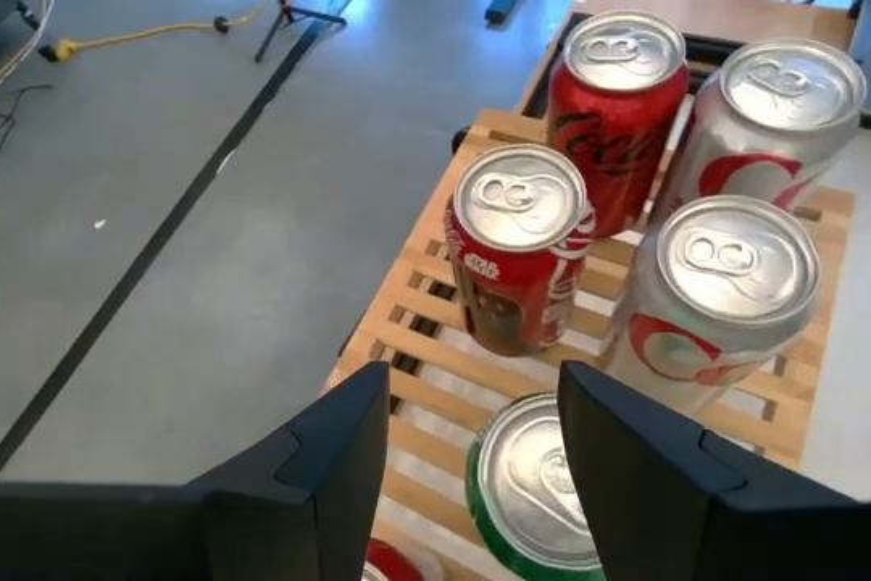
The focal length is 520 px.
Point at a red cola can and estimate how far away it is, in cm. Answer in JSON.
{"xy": [620, 75], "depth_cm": 23.9}
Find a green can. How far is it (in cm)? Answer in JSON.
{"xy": [523, 497], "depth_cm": 16.6}
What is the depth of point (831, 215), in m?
0.32
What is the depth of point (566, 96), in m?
0.25
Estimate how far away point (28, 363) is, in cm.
159.2
